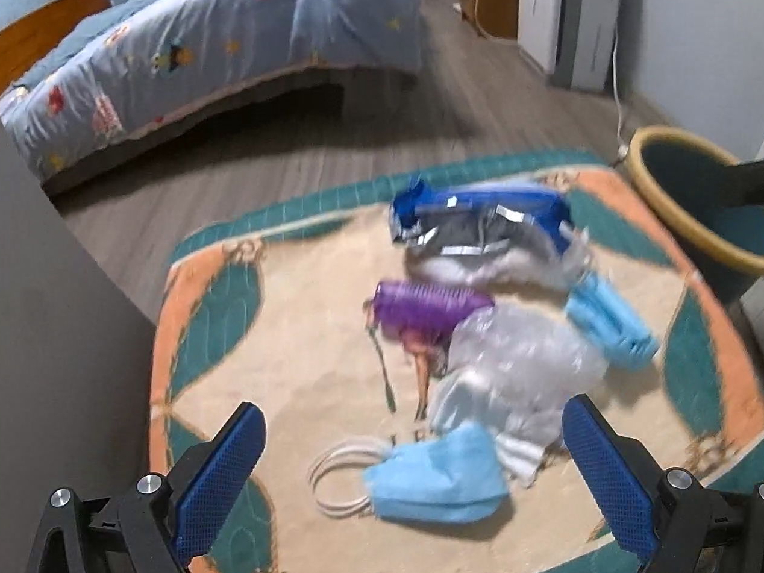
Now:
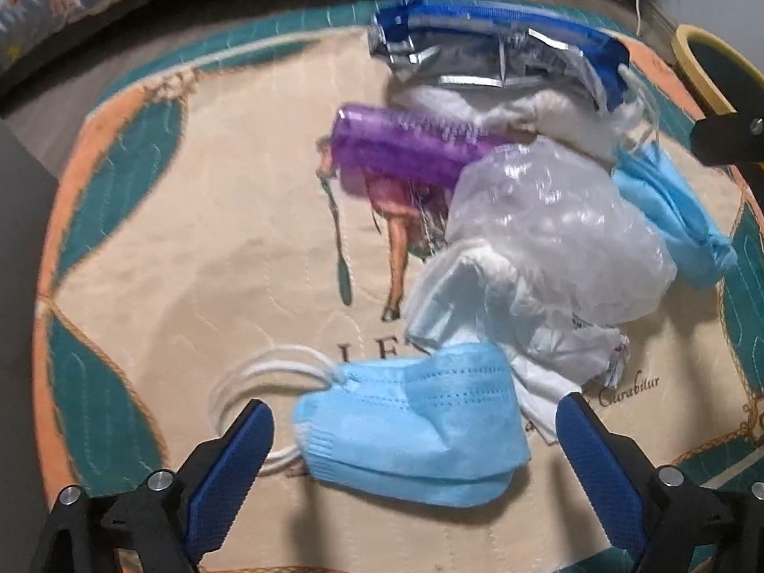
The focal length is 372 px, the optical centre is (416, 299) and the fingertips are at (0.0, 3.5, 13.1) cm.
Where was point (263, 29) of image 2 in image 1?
[308, 204]
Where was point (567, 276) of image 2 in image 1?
[521, 384]
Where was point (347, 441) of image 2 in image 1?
[396, 488]
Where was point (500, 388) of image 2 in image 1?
[484, 449]
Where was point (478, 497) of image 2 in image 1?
[476, 515]
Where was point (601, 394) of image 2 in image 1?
[560, 453]
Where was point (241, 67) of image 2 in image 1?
[298, 240]
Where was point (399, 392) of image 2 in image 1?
[426, 458]
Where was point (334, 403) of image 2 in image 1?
[387, 468]
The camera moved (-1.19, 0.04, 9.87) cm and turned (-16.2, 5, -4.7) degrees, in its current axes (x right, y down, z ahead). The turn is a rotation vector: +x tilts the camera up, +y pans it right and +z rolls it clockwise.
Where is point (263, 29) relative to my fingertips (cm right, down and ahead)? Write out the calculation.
Same point in image 1: (308, 204)
Lens distortion: too large to triangulate
Depth by eye: about 20.1 cm
Right of the camera: about -11.2 cm
Down from the camera: about -19.8 cm
From the fingertips = (right, down, depth) - fingertips = (-11.2, -19.8, 20.1) - (0.0, 3.5, 13.1) = (-11.2, -23.3, 7.0) cm
Between the fingers? no
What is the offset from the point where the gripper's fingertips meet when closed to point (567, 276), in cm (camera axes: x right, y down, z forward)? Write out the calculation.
Same point in image 1: (521, 384)
Lens distortion: small
With the camera's turn undone = (521, 384) rotated by (16.2, -5, 4.7) degrees = (482, 283)
Disparity in x = 482 - 567 = -85 px
Pixels from centre = 482 - 416 = 66 px
Depth = (focal length * move right - pixels from centre * move ahead) / disparity = (372 * (-1.19) - 66 * 9.87) / (-85) = (-442.68 - 651.42) / (-85) = -1094.1 / (-85) = 12.9 cm
Right of the camera: about 5.5 cm
Down from the camera: about -0.9 cm
From the fingertips = (right, down, depth) - fingertips = (5.5, -0.9, 12.9) - (0.0, 3.5, 13.1) = (5.5, -4.4, -0.2) cm
Between the fingers? no
